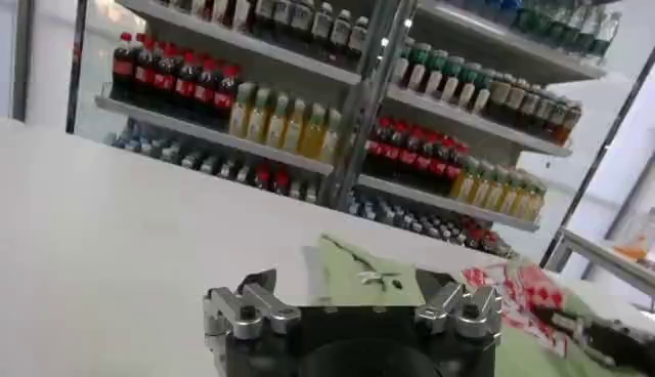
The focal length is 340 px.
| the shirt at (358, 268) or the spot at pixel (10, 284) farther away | shirt at (358, 268) |
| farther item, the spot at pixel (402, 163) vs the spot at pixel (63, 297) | spot at pixel (402, 163) |
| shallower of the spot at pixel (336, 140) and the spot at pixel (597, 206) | spot at pixel (336, 140) |
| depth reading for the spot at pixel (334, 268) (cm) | 42.0 |
